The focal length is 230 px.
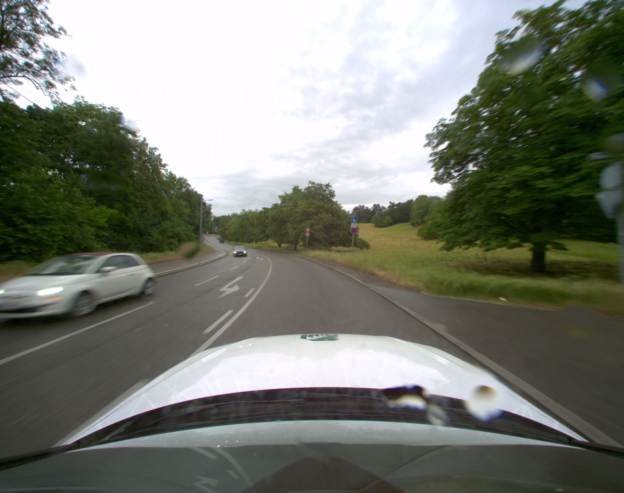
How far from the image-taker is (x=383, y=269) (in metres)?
11.8

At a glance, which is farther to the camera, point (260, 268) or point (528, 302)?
point (260, 268)

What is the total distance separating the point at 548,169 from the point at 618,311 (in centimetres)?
623

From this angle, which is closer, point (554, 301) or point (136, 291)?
point (554, 301)

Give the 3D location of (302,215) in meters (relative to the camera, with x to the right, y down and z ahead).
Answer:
(-2.30, -4.60, 37.05)

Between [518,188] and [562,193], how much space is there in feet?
6.86

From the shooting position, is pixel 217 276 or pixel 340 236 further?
pixel 340 236

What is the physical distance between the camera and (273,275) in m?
12.1

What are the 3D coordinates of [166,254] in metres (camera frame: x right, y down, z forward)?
(-15.15, 0.95, 23.55)

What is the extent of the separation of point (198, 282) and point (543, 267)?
1707cm

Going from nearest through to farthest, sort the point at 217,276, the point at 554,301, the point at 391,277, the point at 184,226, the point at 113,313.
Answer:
the point at 554,301 < the point at 113,313 < the point at 391,277 < the point at 217,276 < the point at 184,226

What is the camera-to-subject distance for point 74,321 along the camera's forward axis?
5.33 meters

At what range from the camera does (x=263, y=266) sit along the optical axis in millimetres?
17048

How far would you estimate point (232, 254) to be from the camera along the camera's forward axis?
1438 inches

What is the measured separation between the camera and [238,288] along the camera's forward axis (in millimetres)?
8684

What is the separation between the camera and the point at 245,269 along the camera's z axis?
15.9m

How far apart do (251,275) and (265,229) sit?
46194mm

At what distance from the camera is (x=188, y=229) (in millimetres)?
37001

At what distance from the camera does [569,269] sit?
1317 centimetres

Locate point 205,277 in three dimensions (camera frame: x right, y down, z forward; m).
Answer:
(-5.72, 1.66, 12.04)

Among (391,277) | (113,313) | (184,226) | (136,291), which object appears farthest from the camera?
(184,226)

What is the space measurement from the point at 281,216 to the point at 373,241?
3458 centimetres

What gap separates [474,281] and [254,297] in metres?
6.76
